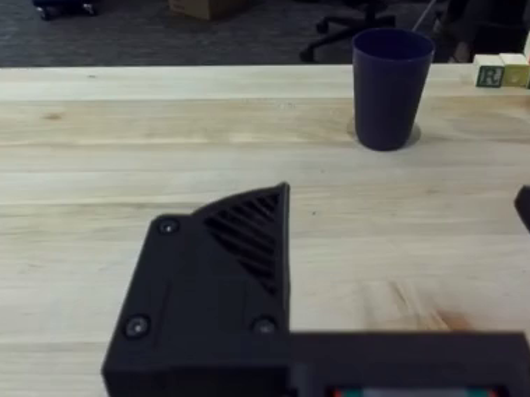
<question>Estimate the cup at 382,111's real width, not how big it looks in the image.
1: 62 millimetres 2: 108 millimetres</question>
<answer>1</answer>
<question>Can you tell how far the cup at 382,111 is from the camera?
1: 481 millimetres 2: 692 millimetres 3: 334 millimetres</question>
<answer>1</answer>
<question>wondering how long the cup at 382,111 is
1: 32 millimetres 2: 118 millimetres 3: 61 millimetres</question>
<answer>2</answer>
